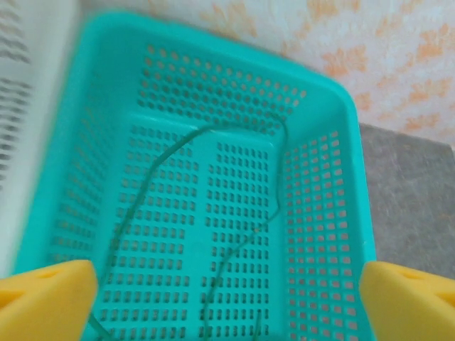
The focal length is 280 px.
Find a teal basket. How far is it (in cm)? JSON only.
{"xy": [151, 81], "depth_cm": 27.4}
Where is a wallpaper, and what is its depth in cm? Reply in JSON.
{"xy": [387, 49], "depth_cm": 30.0}
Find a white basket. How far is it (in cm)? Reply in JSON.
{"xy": [37, 28], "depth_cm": 20.3}
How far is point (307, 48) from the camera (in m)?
0.301
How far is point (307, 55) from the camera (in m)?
0.310
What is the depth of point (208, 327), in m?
0.271
